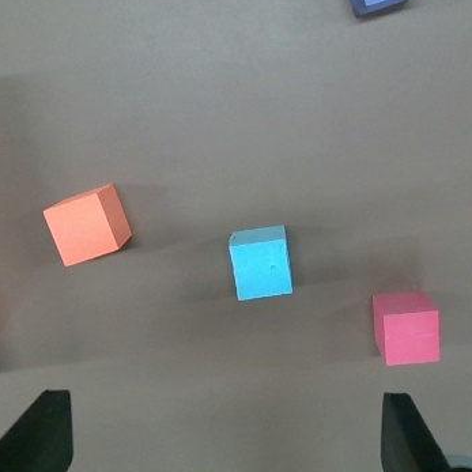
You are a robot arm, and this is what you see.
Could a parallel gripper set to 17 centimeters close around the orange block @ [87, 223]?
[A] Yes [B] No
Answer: [A] Yes
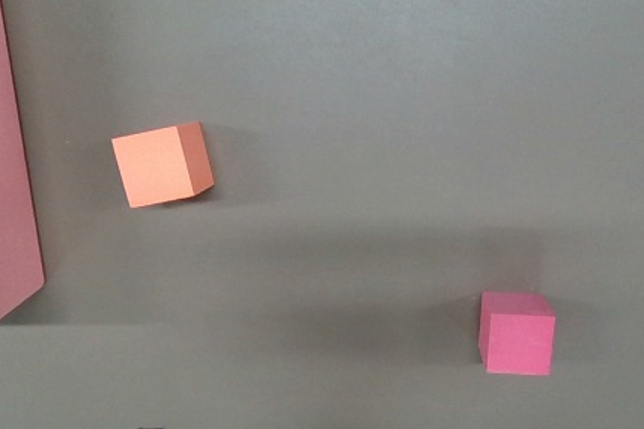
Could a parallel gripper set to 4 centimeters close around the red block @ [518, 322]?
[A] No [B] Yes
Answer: [A] No
